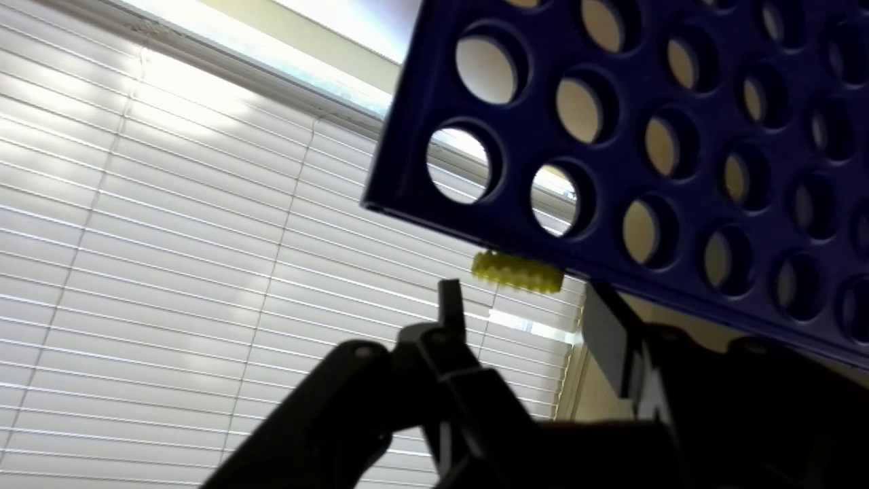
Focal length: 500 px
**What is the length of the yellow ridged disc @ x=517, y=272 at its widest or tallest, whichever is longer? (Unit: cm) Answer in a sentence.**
The longest measurement of the yellow ridged disc @ x=517, y=272 is around 2.9 cm.

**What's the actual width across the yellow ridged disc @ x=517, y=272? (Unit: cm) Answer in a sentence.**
The span of the yellow ridged disc @ x=517, y=272 from edge to edge is 1.1 cm.

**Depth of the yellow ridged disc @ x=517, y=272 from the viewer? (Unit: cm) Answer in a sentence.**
From the viewpoint of this photo, the yellow ridged disc @ x=517, y=272 is 15.8 cm away.

